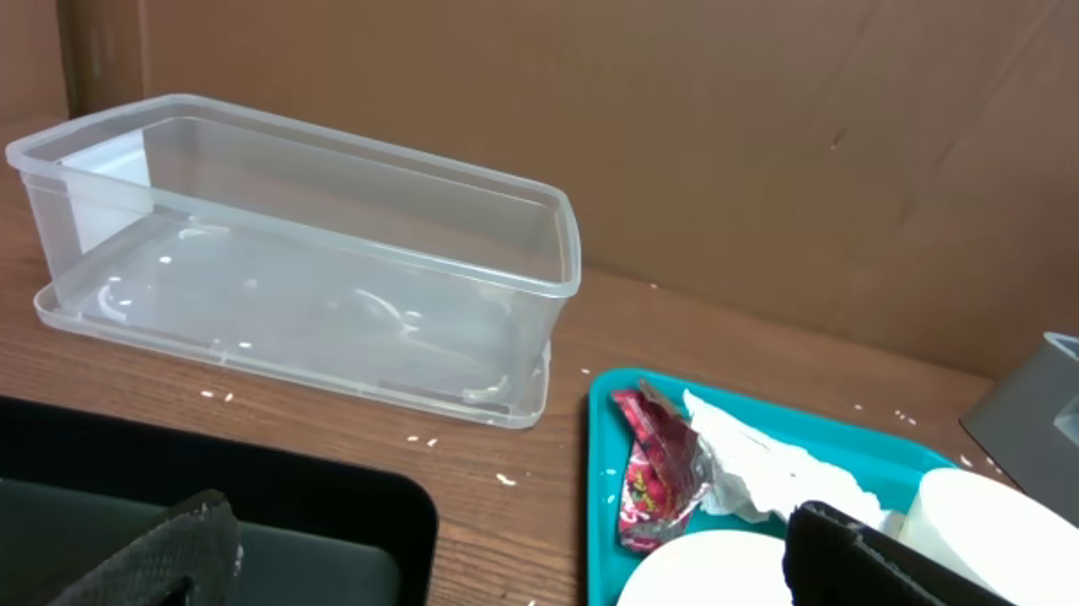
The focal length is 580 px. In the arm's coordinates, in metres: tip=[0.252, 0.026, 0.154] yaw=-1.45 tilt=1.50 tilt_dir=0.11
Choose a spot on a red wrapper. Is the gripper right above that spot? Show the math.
Red wrapper: at (656, 470)
Spot straight below the gripper: below the image
Error right in the image ≈ 0.126 m
Error up in the image ≈ 0.186 m
Image right, in the arm's axes = (cos(yaw), sin(yaw)) = (cos(-1.45), sin(-1.45)) = (0.121, -0.993)
Image up, in the arm's axes = (-sin(yaw), cos(yaw)) = (0.993, 0.121)
Move = error right × image right + error up × image up = 0.126 × (0.121, -0.993) + 0.186 × (0.993, 0.121) = (0.200, -0.103) m
Goal = tip + move = (0.252, 0.026) + (0.200, -0.103) = (0.452, -0.077) m
Distance to move = √(0.200² + (-0.103)²) = 0.225 m
Lined up (within 0.02 m)? 0.225 ≥ 0.02, so no
